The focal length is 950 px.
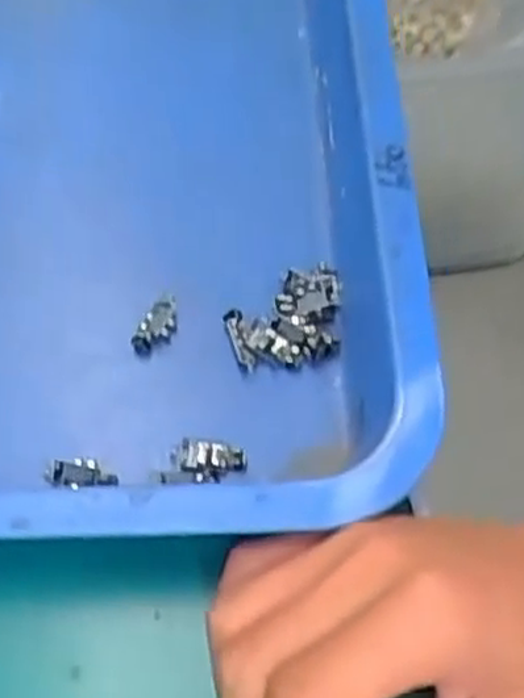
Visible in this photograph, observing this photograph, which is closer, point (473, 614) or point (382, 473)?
point (473, 614)

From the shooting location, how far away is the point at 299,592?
0.274 m

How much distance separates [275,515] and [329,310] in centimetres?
10.2

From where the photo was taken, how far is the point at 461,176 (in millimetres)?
1047

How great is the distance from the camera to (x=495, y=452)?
150.9cm

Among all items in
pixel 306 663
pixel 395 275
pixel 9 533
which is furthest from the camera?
pixel 395 275

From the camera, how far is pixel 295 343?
367 millimetres

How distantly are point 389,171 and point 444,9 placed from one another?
3.443 ft

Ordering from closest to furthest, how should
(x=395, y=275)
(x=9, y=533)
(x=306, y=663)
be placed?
(x=306, y=663) < (x=9, y=533) < (x=395, y=275)

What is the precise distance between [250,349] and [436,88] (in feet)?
2.106

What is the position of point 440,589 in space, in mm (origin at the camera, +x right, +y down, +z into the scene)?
(47, 64, 253)

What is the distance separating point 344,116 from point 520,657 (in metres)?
0.242

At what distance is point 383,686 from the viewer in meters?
0.247

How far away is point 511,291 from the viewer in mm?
1395

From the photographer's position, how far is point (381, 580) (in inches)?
10.37

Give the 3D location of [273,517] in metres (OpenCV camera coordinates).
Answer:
(0.003, 0.053, 0.296)

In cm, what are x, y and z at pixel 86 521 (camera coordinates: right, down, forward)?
(-5.5, 5.4, 29.1)

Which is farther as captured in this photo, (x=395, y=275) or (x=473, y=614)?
(x=395, y=275)

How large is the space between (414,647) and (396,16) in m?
1.169

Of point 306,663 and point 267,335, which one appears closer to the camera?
point 306,663

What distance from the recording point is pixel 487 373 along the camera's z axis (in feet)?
4.776

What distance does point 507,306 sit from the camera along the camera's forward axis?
140.5 centimetres

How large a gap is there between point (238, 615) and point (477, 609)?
0.069 metres
